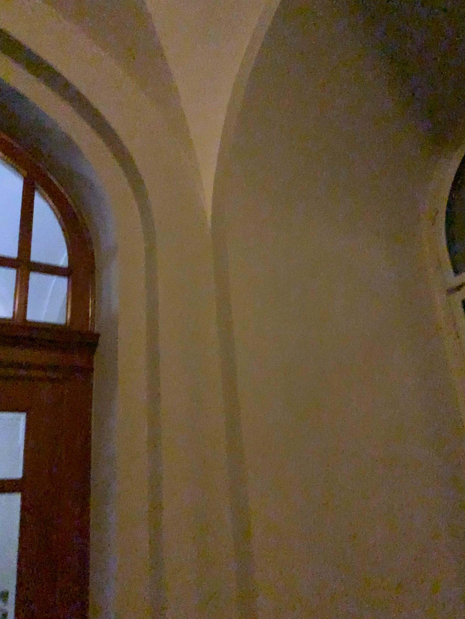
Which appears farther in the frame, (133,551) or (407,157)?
(407,157)

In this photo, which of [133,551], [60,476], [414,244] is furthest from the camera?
[414,244]

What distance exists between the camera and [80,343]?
2.73 metres

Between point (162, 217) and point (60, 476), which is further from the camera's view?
point (162, 217)

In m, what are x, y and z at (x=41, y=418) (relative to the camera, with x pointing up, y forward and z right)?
(-0.58, 2.58, -0.95)

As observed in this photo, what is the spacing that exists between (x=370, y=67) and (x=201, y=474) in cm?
238

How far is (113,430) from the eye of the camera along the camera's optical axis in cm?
246

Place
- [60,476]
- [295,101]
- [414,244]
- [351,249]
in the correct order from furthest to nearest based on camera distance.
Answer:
[414,244] → [351,249] → [295,101] → [60,476]

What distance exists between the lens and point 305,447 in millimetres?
2496

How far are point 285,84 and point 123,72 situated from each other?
92 cm

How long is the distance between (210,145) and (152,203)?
507mm

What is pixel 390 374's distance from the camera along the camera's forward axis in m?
2.89

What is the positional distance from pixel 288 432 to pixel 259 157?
5.02ft

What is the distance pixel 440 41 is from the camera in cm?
285

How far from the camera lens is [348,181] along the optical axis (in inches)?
125

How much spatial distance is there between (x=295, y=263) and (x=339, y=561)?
4.97 ft

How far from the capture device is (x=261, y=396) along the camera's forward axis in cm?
251

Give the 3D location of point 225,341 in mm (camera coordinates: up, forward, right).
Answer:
(-194, 2633, -32)

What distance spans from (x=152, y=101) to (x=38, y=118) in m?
0.63

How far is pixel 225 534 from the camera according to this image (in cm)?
226

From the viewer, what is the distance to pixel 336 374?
274cm

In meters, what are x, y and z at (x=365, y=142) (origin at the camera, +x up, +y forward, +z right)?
(0.98, 3.15, 0.82)

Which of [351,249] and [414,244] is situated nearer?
[351,249]
